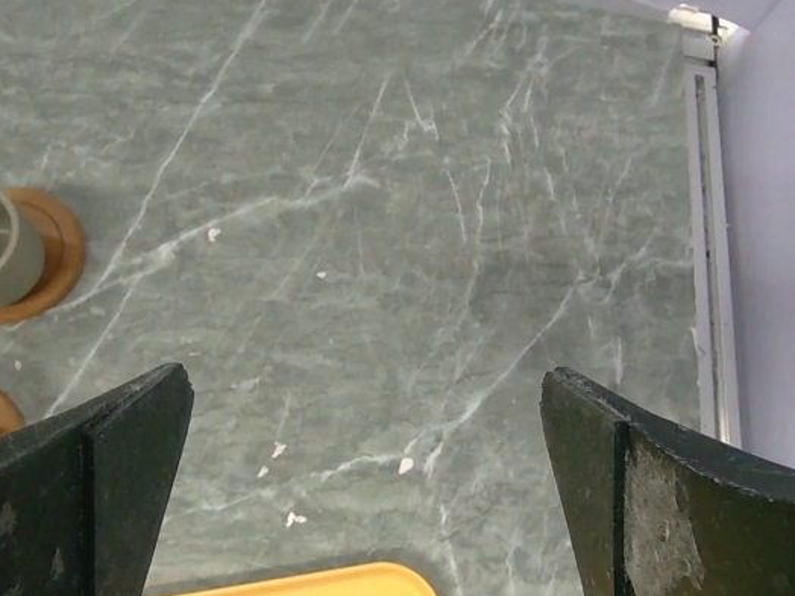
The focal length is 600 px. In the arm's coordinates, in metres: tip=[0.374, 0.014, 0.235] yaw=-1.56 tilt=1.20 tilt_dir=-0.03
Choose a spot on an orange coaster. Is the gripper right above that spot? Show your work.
Orange coaster: pixel (61, 231)
Where the gripper would land: (345, 450)
Offset right in the picture ≈ -0.185 m
Offset up in the picture ≈ 0.132 m
Picture right, in the arm's axes = (cos(yaw), sin(yaw)) = (cos(-1.56), sin(-1.56)) = (0.011, -1.000)
Picture up, in the arm's axes = (-sin(yaw), cos(yaw)) = (1.000, 0.011)
Move = offset right × picture right + offset up × picture up = -0.185 × (0.011, -1.000) + 0.132 × (1.000, 0.011) = (0.130, 0.186) m
Goal = tip + move = (0.374, 0.014) + (0.130, 0.186) = (0.504, 0.200) m
Length of the move = √(0.130² + 0.186²) = 0.227 m
Lined up (within 0.02 m)? 0.227 ≥ 0.02, so no
